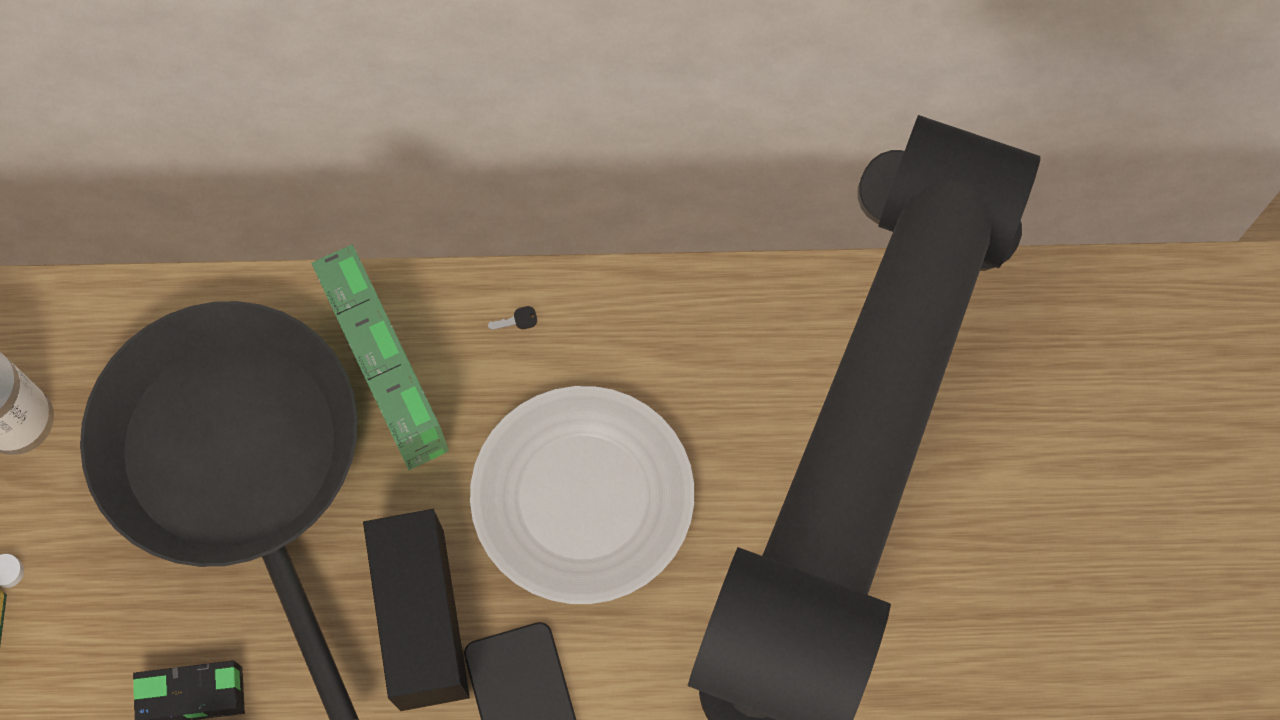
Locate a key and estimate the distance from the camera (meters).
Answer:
(517, 319), 1.624 meters

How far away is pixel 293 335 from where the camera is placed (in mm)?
1590

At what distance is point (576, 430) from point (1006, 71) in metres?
0.55

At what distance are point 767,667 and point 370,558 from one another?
2.220ft

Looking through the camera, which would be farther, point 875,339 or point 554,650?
point 554,650

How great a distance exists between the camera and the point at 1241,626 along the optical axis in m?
1.54

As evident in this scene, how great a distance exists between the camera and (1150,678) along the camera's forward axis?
1.53m

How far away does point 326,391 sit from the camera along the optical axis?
62.77 inches

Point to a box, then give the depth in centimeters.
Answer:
(381, 357), 152.5 centimeters

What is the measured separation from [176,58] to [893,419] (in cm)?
95.0

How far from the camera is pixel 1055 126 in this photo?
6.029 feet

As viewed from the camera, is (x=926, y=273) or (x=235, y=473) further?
(x=235, y=473)

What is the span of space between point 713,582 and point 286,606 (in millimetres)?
364

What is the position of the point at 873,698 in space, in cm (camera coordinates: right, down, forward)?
(19.9, 28.8, 152.0)

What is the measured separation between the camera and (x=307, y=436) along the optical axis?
5.210 feet

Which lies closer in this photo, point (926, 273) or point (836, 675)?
point (836, 675)

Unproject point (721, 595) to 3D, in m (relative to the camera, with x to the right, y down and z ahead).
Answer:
(0.039, 0.114, 0.863)

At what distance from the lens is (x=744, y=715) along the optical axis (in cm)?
148.1

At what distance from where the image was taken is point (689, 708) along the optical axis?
4.977ft
